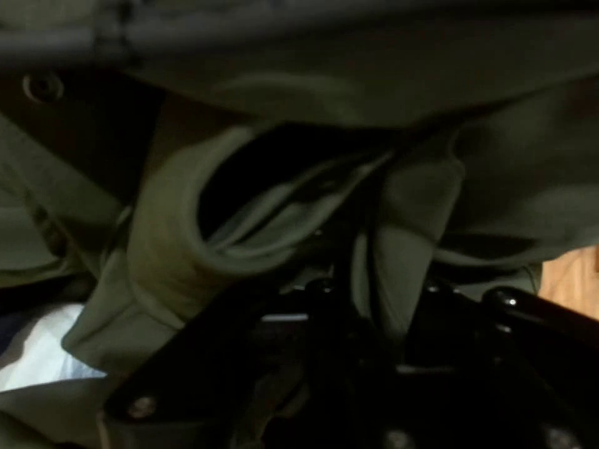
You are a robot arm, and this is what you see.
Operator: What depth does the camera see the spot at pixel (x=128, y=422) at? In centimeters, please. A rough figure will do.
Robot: 8
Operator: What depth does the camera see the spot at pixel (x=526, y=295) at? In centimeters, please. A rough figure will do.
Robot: 12
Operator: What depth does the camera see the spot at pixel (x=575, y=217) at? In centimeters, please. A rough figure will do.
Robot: 11
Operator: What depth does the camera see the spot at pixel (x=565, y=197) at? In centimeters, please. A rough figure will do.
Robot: 11
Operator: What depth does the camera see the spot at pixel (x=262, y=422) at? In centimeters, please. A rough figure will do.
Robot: 11
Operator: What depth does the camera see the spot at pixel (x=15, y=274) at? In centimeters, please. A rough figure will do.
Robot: 16
